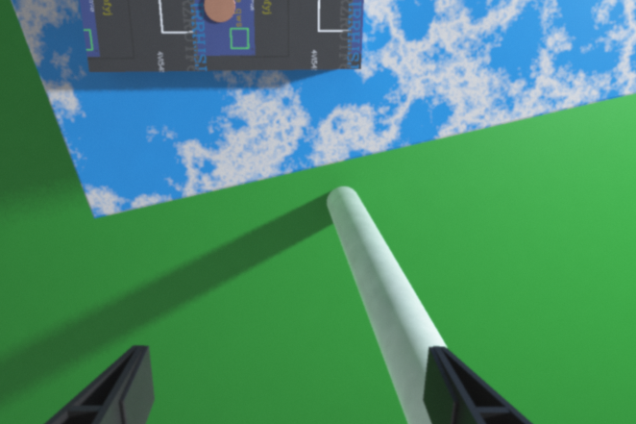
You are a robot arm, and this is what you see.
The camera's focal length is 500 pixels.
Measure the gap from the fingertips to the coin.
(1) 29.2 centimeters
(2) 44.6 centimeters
(1)
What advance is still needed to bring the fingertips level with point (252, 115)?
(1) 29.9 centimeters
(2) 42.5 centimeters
(1)
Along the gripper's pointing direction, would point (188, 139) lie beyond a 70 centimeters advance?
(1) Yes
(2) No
(2)
